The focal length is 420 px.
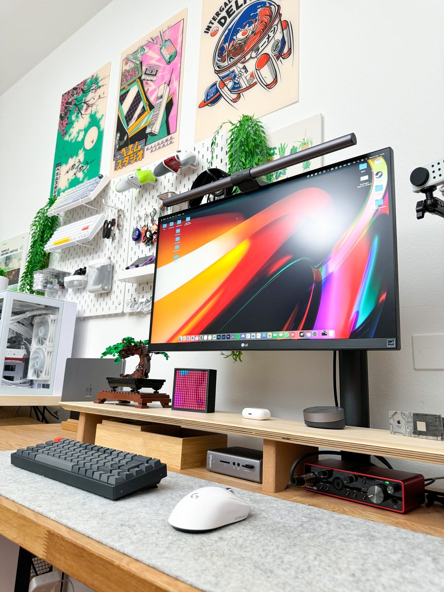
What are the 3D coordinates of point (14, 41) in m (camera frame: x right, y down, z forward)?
(-1.42, -1.74, 2.84)

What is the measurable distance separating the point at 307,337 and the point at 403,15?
99 cm

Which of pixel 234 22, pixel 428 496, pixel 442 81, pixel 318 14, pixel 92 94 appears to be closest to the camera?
pixel 428 496

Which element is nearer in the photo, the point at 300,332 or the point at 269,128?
the point at 300,332

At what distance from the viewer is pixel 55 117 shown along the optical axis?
2742 millimetres

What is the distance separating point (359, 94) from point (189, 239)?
666 mm

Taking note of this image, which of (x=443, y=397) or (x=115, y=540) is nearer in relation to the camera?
(x=115, y=540)

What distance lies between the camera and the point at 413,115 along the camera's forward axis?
112 cm

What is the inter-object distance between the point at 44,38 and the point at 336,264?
114 inches

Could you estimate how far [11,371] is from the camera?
1.94 m

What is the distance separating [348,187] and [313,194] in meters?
0.10

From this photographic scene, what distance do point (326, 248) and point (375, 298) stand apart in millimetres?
177

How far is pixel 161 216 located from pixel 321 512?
3.30 feet

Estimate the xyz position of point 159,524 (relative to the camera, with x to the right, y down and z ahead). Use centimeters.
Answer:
(-8, 31, 56)

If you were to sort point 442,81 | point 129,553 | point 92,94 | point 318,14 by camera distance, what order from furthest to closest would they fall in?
point 92,94 → point 318,14 → point 442,81 → point 129,553

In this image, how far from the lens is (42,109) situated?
289 cm

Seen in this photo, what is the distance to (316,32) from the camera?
55.0 inches

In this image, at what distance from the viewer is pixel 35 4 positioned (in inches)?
98.7

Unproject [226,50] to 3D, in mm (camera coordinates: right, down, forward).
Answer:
(19, -994, 1684)

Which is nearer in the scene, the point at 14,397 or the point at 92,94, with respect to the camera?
the point at 14,397

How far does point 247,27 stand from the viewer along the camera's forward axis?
1.62 meters

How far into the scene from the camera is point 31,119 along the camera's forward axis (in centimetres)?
299

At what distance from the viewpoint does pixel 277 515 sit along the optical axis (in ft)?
2.05
